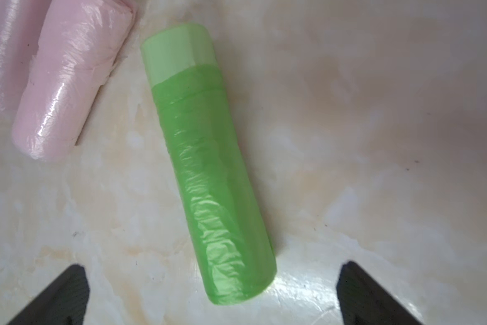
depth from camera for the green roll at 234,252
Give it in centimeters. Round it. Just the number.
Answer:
15
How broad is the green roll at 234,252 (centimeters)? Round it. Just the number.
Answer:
4
